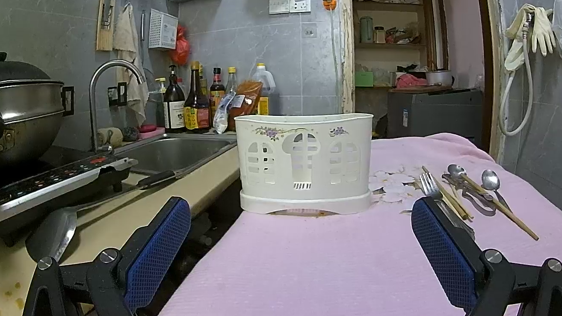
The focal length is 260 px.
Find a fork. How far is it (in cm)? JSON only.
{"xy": [428, 184], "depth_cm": 41.1}
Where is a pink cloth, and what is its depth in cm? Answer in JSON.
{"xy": [318, 285], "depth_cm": 19.5}
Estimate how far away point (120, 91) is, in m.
0.728
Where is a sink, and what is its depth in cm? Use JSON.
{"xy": [177, 155], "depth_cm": 85.5}
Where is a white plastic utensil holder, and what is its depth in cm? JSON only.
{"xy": [304, 163], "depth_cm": 32.7}
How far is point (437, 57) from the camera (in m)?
2.002
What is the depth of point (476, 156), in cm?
51.2
